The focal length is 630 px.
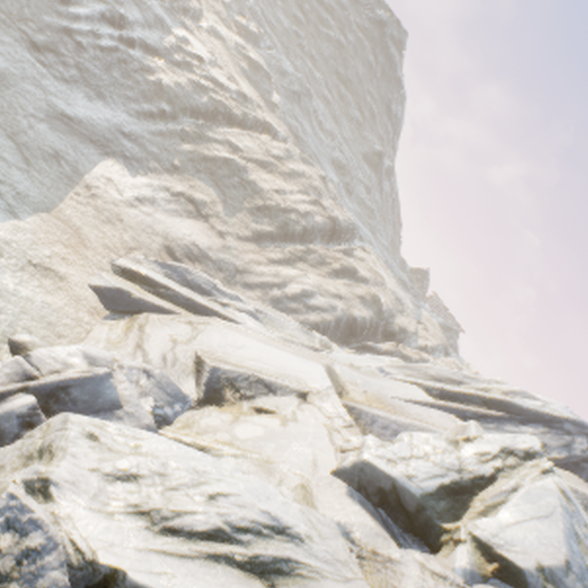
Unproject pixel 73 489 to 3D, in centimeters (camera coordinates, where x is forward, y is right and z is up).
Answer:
(900, -318, -273)

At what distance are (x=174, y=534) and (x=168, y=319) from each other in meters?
11.6

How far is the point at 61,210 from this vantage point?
837 inches

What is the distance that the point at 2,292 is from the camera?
15.4 meters

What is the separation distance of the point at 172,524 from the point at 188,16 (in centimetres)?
4419

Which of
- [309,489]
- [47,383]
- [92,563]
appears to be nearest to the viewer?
[92,563]

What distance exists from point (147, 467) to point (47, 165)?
15907 millimetres

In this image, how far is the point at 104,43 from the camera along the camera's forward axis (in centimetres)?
3063

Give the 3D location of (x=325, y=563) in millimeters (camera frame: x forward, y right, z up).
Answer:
(11287, 378, -4289)

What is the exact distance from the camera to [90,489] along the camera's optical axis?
925cm

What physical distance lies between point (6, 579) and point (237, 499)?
15.8ft

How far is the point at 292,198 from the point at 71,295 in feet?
76.2

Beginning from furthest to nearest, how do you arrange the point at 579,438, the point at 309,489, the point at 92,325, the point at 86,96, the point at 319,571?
the point at 86,96 → the point at 579,438 → the point at 92,325 → the point at 309,489 → the point at 319,571

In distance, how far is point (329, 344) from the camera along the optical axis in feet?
92.1

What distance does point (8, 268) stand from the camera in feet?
53.6

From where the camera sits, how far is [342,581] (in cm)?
1131

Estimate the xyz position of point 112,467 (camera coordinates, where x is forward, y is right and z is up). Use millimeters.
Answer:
(9850, -2863, -2635)

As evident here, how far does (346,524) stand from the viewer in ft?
44.3

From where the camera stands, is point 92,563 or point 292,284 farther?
point 292,284

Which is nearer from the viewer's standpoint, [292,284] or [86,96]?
[86,96]

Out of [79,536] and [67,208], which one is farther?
[67,208]

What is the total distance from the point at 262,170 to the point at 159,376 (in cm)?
2519

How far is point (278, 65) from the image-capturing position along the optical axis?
60.3 meters
